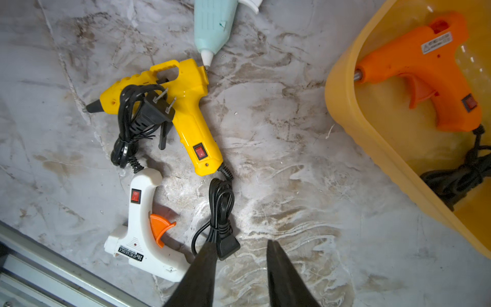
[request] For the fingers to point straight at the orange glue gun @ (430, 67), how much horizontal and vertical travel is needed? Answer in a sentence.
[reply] The lateral and vertical move bringing the gripper in line with the orange glue gun @ (430, 67) is 18.1 cm to the right and 8.3 cm up.
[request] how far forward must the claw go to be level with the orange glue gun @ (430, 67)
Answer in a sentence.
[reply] Moving straight along its axis, the tool tip reaches the level of the orange glue gun @ (430, 67) after 12.3 cm.
